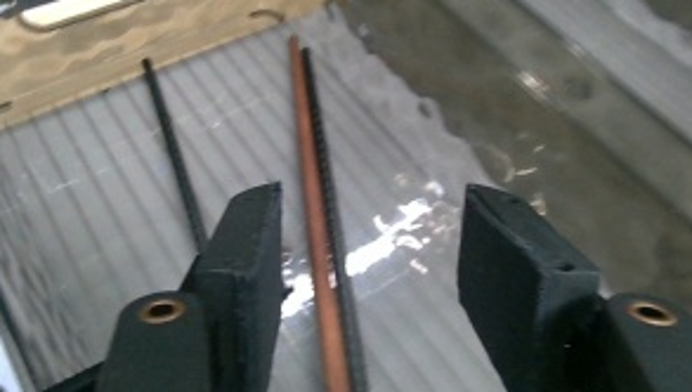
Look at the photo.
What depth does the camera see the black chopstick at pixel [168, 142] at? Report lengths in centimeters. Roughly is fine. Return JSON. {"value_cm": 22}
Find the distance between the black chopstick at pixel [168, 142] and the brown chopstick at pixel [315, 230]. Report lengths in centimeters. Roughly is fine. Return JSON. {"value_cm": 8}
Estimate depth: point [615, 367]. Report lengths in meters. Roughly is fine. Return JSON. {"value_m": 0.07}
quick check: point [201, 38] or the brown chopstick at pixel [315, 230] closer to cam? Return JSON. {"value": "brown chopstick at pixel [315, 230]"}
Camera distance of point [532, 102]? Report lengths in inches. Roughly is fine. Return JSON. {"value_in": 6}
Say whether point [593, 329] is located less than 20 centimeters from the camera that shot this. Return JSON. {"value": true}
